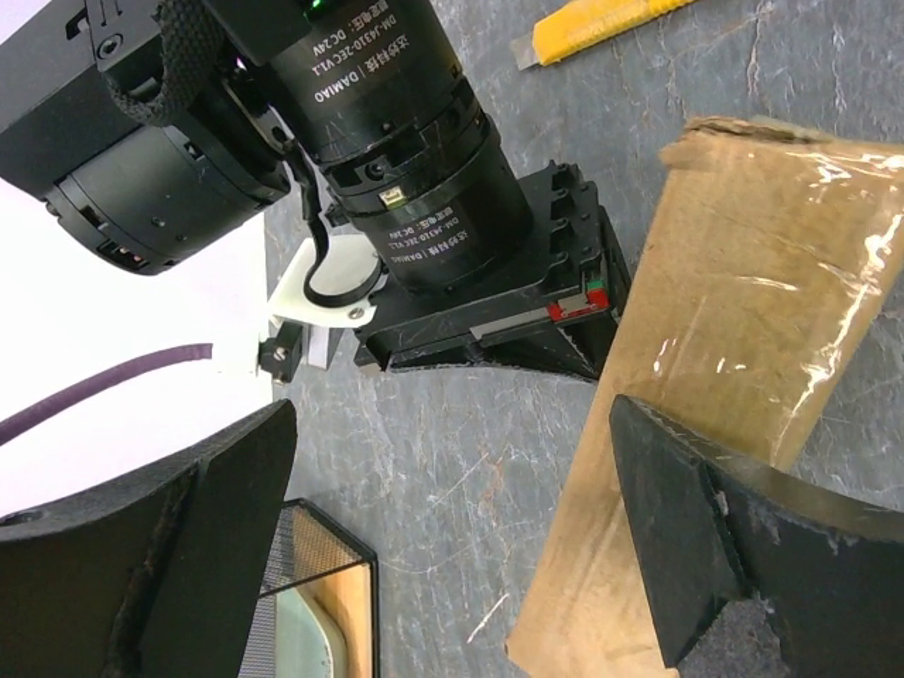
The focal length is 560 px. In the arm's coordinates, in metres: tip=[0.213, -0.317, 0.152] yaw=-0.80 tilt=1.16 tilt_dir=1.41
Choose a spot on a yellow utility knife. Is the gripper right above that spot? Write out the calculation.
Yellow utility knife: pixel (582, 24)
Going straight down, the gripper lands at: (722, 374)
Gap right in the picture ≈ -0.061 m
Gap up in the picture ≈ 0.164 m
Picture right, in the arm's axes = (cos(yaw), sin(yaw)) = (cos(-0.80), sin(-0.80)) = (0.697, -0.717)
Picture up, in the arm's axes = (-sin(yaw), cos(yaw)) = (0.717, 0.697)
Move = gap right · picture right + gap up · picture up = -0.061 · (0.697, -0.717) + 0.164 · (0.717, 0.697) = (0.075, 0.158) m
Target = tip + move = (0.213, -0.317) + (0.075, 0.158) = (0.288, -0.159) m
Length of the move = √(0.075² + 0.158²) = 0.175 m
Lined up (within 0.02 m)? 0.175 ≥ 0.02, so no
